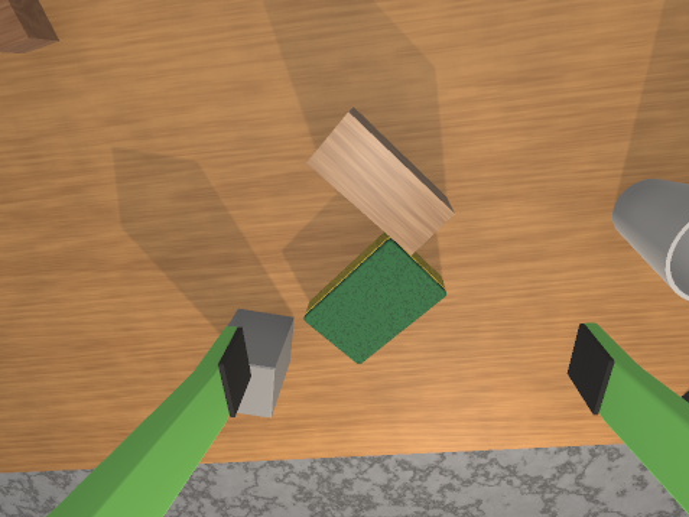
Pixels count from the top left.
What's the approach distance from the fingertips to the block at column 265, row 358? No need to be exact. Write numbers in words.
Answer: Seventeen centimetres.
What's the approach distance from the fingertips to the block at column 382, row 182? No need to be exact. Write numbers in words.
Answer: Nineteen centimetres.
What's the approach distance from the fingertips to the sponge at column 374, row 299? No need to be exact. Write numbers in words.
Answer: Twenty-one centimetres.
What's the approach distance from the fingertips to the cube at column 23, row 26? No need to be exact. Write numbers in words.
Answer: Twenty-two centimetres.
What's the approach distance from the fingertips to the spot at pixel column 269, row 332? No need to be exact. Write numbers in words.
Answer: Twenty-one centimetres.
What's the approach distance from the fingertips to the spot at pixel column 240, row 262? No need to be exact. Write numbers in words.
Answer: Twenty-four centimetres.
